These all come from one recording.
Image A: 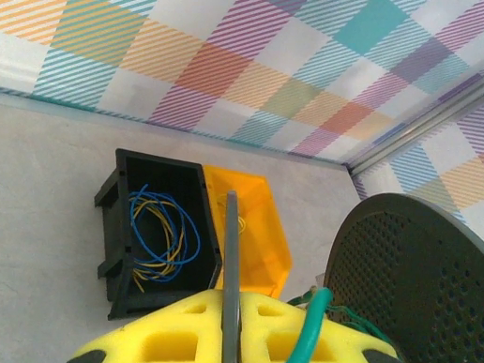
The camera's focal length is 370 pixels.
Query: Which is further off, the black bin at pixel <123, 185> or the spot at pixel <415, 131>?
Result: The spot at pixel <415, 131>, I'd say.
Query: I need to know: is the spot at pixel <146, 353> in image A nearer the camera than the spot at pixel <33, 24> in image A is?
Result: yes
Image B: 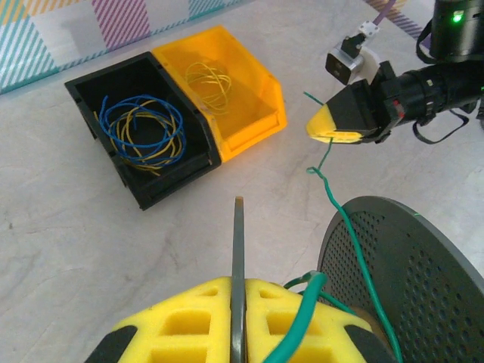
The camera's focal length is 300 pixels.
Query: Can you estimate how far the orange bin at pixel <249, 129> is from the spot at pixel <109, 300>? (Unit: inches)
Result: The distance is about 11 in.
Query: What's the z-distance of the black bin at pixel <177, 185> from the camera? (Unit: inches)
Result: I'd estimate 15 in.
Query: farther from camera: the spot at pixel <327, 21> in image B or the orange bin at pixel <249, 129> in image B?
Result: The spot at pixel <327, 21> in image B sits farther back.
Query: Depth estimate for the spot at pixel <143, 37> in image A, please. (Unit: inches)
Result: It's 18 in away.
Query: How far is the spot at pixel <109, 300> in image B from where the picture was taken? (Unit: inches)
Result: 13 in.
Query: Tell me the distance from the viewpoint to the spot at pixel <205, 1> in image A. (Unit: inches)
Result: The spot at pixel <205, 1> in image A sits about 17 in away.
